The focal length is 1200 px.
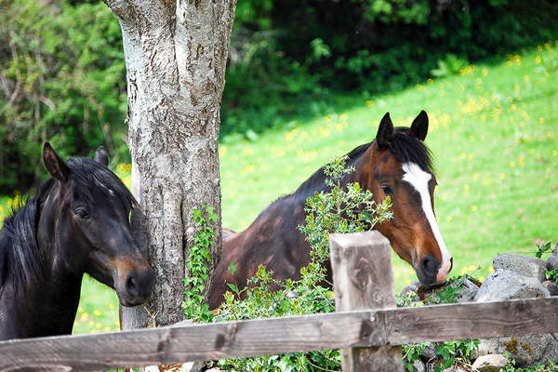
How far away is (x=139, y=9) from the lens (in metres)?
7.23

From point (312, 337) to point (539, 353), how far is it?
277cm

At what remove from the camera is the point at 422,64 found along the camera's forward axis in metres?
31.9

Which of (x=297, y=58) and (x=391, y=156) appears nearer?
(x=391, y=156)

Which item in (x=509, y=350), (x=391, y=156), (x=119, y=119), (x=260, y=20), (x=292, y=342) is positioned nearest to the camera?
(x=292, y=342)

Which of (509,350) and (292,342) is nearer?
(292,342)

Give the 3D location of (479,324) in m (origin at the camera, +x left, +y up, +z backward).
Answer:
(-0.79, -0.54, -4.73)

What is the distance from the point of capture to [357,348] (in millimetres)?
4605

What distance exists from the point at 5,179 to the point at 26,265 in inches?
648

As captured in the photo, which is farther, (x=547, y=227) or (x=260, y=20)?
(x=260, y=20)

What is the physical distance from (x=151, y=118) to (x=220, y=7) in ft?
2.66

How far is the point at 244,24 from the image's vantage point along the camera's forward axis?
33.0m

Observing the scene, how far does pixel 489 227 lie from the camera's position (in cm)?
1725

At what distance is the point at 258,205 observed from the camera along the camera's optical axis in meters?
20.9

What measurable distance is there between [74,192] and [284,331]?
103 inches

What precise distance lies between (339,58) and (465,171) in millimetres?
12484

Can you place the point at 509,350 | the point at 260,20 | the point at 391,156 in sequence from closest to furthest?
1. the point at 509,350
2. the point at 391,156
3. the point at 260,20

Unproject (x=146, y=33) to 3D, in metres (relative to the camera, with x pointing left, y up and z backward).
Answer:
(0.81, 0.93, -7.36)

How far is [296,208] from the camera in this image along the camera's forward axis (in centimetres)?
885

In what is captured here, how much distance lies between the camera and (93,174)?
6.93 m

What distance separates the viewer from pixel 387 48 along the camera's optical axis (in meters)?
33.9

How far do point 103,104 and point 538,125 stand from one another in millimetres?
8533

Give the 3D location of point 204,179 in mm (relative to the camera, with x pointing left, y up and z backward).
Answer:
(469, 38, -7535)
